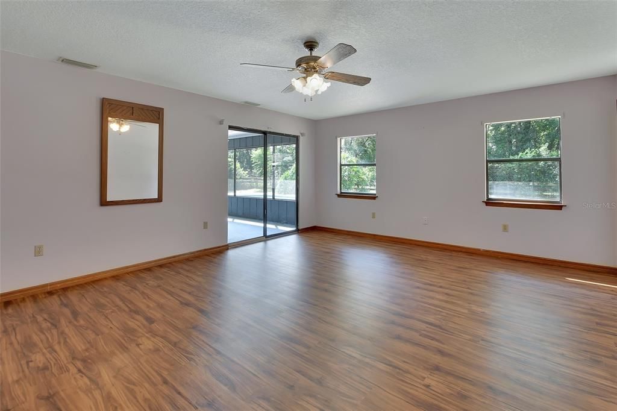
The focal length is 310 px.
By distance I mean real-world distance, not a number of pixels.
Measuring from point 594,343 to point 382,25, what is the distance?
9.50ft

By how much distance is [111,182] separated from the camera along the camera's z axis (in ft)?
12.8

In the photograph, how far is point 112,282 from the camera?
368 cm

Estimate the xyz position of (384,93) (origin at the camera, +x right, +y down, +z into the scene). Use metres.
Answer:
(1.15, -1.68, 4.71)

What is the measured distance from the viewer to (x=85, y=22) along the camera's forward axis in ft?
8.42

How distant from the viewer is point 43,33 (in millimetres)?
2756

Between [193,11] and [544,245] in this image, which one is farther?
[544,245]

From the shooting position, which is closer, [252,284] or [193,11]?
[193,11]

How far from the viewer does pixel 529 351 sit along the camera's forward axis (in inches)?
85.4

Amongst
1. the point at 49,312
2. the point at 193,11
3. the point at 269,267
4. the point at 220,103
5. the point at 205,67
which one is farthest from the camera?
the point at 220,103

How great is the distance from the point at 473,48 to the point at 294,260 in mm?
3324

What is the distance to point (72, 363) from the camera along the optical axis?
2055mm

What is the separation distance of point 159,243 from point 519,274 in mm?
4785

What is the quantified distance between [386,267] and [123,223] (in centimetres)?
349

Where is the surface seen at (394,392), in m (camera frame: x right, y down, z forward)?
(0.49, 1.06, 1.78)

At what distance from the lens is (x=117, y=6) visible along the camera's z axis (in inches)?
92.0

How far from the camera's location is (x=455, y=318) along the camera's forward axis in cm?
267

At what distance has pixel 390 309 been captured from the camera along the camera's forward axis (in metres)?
2.87

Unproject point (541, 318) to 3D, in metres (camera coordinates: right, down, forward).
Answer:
(2.00, 0.97, 2.68)

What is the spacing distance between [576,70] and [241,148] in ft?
16.8

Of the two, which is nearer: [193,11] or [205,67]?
[193,11]

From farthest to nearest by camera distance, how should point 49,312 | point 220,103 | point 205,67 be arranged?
point 220,103 → point 205,67 → point 49,312

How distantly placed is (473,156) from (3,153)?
593cm
